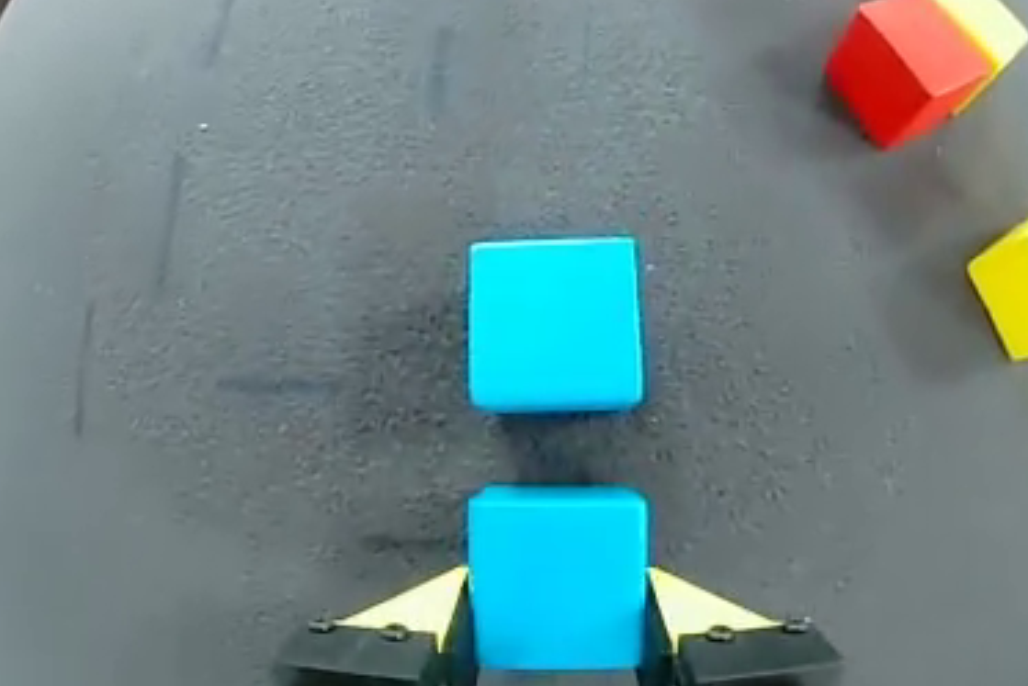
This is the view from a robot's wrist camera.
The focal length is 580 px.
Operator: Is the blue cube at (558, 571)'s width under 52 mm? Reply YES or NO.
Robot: YES
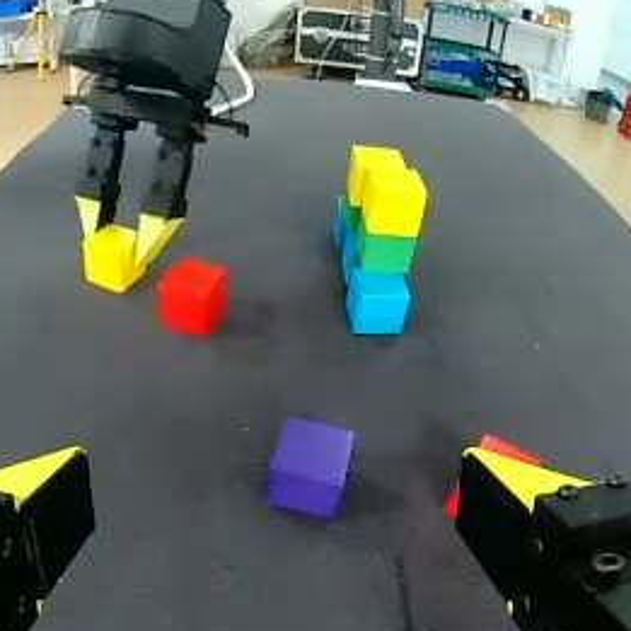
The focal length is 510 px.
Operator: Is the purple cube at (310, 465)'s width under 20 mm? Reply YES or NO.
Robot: NO
